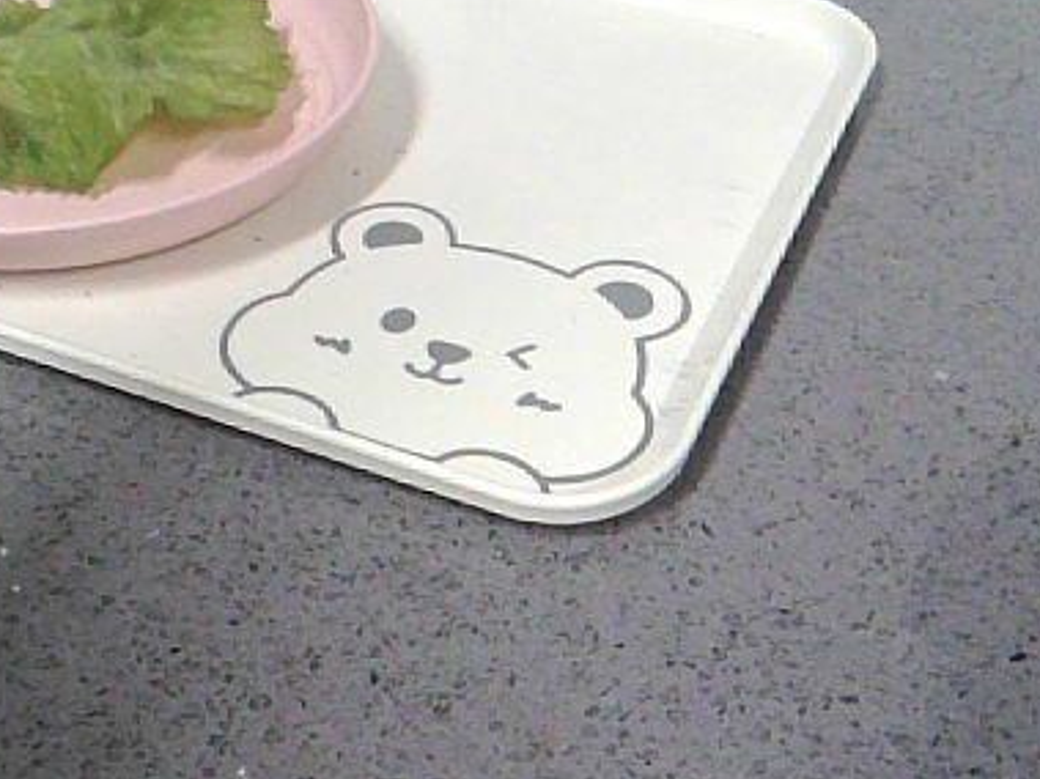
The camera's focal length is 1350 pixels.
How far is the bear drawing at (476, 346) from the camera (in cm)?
36.9
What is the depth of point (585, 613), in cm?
29.3
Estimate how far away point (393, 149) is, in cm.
41.6
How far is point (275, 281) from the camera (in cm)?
37.1
